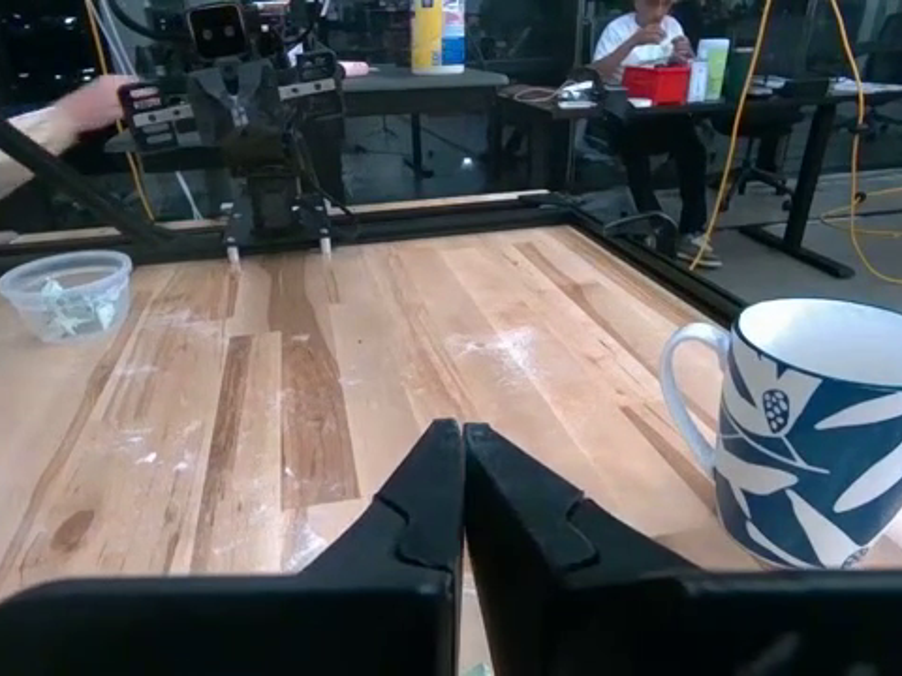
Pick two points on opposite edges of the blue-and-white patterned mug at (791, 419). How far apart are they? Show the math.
Actual size ≈ 12.1 cm
Edge pixels: (733, 536), (849, 303)
Apparent size = √((849 - 733)² + (536 - 303)²) = 260 px
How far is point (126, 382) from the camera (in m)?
0.460
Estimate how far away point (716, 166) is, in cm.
309.4
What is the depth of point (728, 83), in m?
2.446
